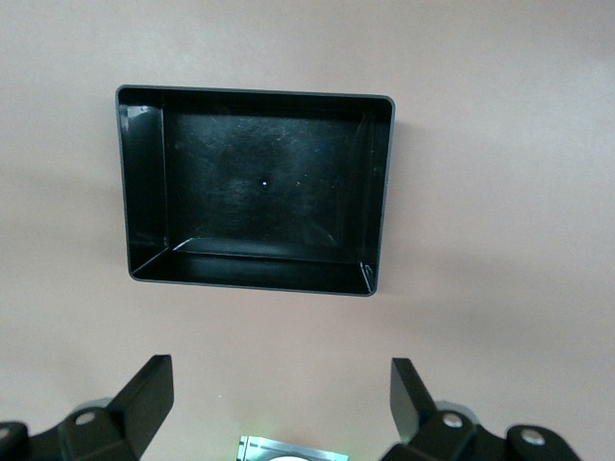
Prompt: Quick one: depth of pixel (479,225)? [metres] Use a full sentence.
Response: Pixel (479,225) has a depth from the camera of 0.529 m.

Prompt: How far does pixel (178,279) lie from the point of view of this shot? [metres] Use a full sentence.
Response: Pixel (178,279) has a depth from the camera of 0.470 m.

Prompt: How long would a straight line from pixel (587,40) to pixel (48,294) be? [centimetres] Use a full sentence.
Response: The 3D distance between pixel (587,40) and pixel (48,294) comes to 85.9 cm.

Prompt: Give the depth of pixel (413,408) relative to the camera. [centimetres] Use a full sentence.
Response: The estimated depth of pixel (413,408) from the camera is 11.4 cm.

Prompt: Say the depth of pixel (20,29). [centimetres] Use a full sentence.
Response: Pixel (20,29) appears at a camera distance of 50.6 cm.

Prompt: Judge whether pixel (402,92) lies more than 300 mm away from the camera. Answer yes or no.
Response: yes

